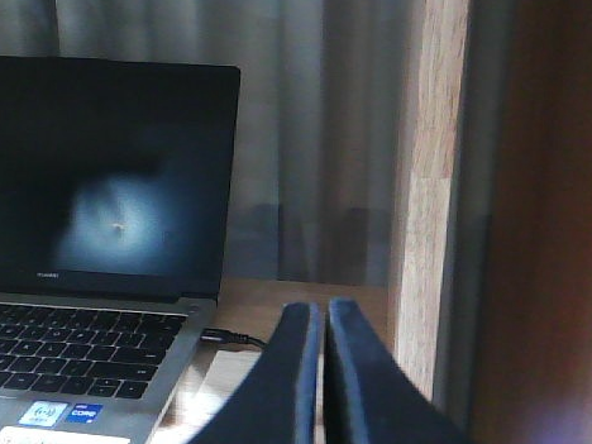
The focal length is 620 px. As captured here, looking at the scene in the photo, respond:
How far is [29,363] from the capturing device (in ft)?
1.489

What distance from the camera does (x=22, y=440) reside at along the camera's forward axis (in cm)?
38.0

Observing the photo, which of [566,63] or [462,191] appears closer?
[566,63]

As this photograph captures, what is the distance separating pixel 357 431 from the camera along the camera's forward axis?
0.253ft

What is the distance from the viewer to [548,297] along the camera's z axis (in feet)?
1.746

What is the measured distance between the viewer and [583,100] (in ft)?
1.545

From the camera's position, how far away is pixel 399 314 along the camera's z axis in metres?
0.302

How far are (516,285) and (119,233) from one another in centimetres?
39.2

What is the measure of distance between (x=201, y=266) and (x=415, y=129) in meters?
0.328

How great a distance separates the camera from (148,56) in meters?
0.652

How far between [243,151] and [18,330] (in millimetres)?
287

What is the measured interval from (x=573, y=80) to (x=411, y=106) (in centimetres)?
28.9

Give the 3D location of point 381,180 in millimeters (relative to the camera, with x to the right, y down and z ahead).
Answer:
(97, -48, 705)

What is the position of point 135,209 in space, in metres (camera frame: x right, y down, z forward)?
(-0.142, -0.012, 0.565)

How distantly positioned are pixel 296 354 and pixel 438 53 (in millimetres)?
189

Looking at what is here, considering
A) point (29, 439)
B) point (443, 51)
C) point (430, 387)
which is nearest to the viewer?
point (443, 51)

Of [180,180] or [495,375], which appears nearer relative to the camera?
[180,180]

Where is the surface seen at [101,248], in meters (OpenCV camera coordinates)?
(-0.171, 0.023, 0.562)

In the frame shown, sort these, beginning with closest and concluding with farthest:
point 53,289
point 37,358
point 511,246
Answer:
1. point 37,358
2. point 53,289
3. point 511,246

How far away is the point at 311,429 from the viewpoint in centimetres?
7.8

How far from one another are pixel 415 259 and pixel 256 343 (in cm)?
23.6

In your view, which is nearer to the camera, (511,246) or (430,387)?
(430,387)

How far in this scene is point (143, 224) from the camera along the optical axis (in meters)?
0.563
